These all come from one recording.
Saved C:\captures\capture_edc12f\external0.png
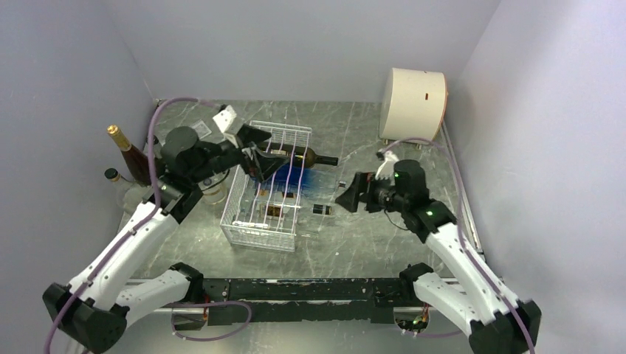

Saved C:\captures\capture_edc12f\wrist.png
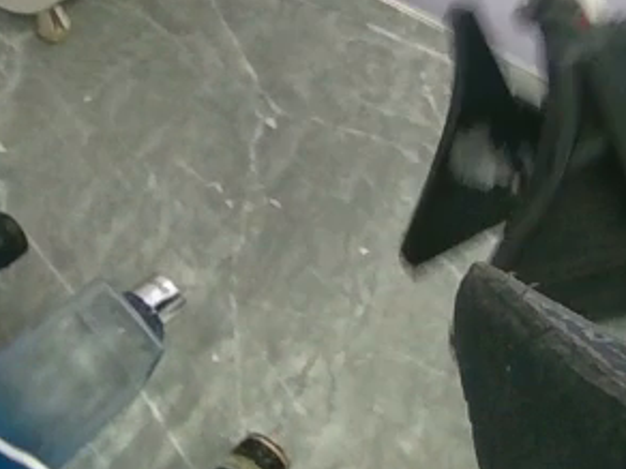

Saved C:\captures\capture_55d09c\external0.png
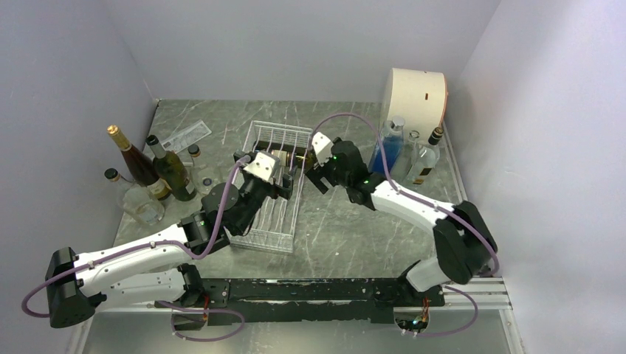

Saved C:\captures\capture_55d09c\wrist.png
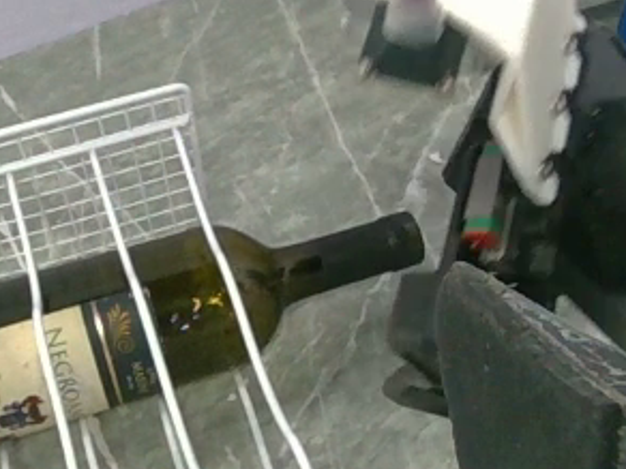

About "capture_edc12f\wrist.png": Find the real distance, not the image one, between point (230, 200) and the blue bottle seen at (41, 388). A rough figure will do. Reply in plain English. About 22 cm, straight-line.
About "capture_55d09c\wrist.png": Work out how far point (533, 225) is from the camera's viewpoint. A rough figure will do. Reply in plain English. About 24 cm from the camera.
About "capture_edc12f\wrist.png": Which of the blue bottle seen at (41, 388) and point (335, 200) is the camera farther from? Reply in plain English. It's point (335, 200).
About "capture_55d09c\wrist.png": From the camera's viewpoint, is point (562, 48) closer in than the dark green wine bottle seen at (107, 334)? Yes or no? Yes
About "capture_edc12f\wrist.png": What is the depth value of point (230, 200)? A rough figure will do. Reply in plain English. 62 cm, roughly.
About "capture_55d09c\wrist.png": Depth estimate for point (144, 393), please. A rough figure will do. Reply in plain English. 44 cm from the camera.
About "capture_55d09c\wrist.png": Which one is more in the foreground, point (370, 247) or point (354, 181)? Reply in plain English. Closer: point (370, 247)
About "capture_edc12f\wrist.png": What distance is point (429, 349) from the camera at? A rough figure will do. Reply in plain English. Roughly 59 cm from the viewpoint.
